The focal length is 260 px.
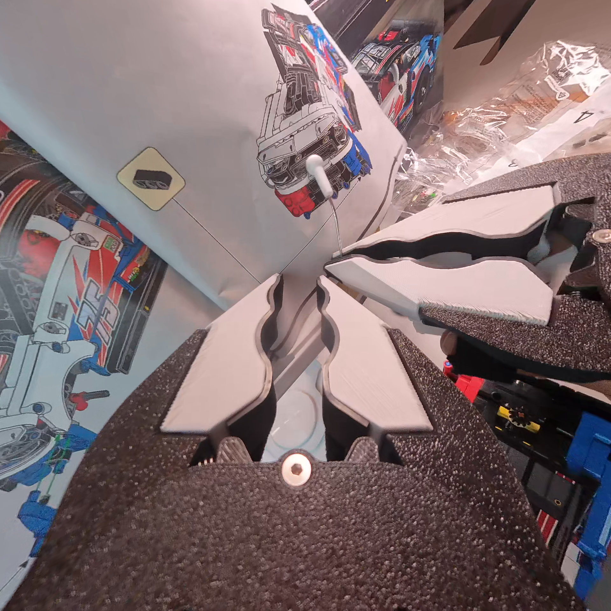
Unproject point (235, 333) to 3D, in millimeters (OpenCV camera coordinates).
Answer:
(-25, 10, 94)

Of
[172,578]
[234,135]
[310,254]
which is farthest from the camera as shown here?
[310,254]

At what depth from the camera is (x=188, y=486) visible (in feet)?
0.161

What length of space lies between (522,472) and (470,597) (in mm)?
178

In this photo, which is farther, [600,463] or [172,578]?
[600,463]

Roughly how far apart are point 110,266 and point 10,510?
115mm

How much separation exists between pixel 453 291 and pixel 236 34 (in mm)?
164

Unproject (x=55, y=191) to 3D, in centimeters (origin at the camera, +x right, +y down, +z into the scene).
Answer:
(-10.2, -4.6, 10.4)

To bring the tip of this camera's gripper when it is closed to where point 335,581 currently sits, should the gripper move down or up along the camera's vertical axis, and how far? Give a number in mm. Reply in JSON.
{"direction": "down", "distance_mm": 56}

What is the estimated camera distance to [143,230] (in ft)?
0.378

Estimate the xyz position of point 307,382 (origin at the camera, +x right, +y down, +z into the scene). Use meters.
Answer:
(0.003, 0.096, 0.319)

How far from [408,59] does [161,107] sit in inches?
15.77

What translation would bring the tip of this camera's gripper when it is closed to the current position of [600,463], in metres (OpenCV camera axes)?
(0.184, 0.113, 0.007)

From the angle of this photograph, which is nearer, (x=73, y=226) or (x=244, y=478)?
(x=244, y=478)

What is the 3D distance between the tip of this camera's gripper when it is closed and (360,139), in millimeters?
123

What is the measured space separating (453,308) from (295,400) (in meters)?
0.246

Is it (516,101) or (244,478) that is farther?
(516,101)

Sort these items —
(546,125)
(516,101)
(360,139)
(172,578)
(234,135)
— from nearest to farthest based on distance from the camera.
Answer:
(172,578)
(234,135)
(360,139)
(546,125)
(516,101)

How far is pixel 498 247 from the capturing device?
0.361 ft

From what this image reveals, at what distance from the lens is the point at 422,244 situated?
127 millimetres

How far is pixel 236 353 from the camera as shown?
85mm

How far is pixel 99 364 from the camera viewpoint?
118mm

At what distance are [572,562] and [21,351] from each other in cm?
30.3

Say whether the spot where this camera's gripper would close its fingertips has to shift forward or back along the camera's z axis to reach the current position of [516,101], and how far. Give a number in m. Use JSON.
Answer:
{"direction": "forward", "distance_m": 0.191}

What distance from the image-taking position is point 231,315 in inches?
4.04

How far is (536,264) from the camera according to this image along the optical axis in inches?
4.70

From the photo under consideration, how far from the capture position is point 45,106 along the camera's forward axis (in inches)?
3.73
